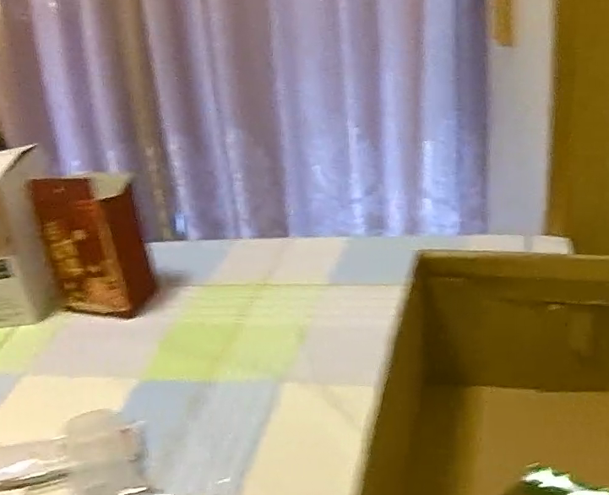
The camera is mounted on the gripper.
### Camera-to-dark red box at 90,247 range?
65 cm from the camera.

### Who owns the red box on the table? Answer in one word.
Unknown

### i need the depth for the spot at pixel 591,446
I'd estimate 43 cm.

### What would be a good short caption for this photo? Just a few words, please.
Boxes on a checked tablecloth

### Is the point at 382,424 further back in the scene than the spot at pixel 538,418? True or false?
False

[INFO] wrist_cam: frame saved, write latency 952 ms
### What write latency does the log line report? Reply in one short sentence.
The reported write latency is 952 ms.

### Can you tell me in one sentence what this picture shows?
A table with a pastel checked cloth holds an open brown box, a red box, a whitish box and some clear plastic-looking items, with a pale purple curtain behind it.

